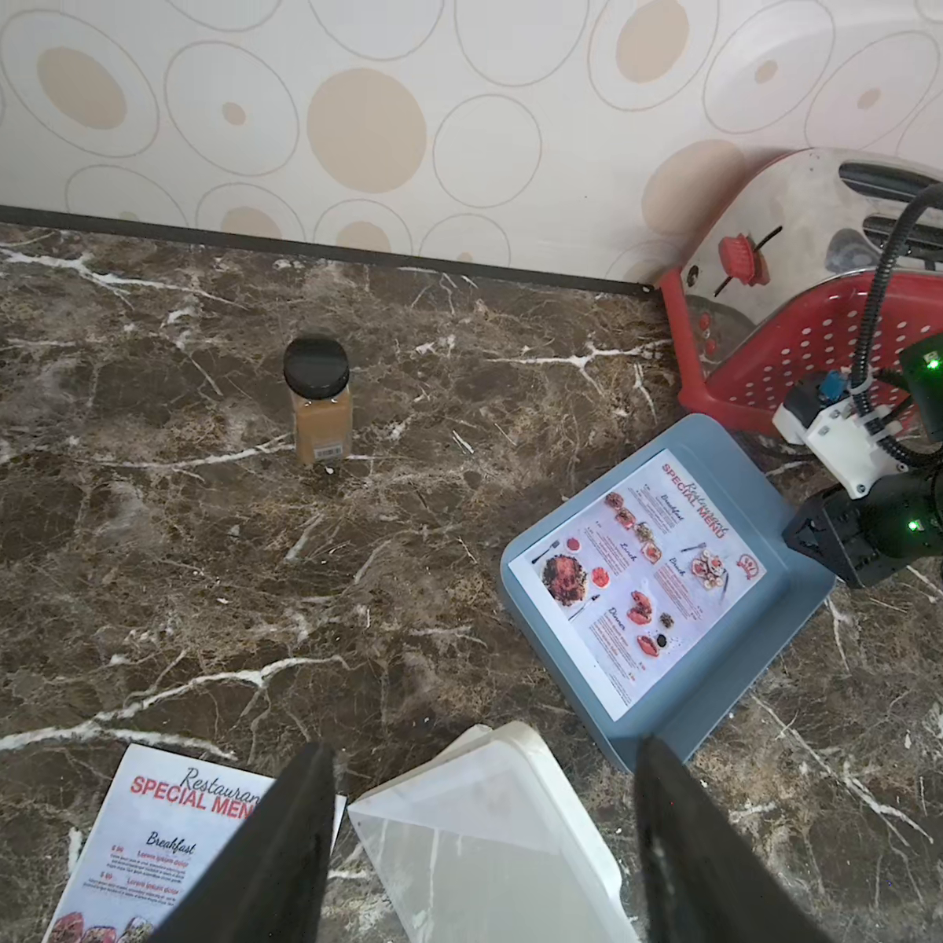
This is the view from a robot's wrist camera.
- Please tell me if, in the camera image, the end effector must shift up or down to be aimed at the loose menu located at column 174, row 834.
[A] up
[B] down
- B
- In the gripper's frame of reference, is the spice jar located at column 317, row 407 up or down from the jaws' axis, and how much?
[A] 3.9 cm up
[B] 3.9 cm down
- B
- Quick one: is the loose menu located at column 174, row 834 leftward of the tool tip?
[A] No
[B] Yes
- B
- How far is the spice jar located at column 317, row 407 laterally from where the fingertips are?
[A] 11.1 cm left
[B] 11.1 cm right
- A
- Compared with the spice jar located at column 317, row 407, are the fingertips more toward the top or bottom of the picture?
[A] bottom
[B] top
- A
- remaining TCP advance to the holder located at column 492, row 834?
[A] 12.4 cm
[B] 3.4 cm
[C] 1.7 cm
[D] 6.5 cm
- D
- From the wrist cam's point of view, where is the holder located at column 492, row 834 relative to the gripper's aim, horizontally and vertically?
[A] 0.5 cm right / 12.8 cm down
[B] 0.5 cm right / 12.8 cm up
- A
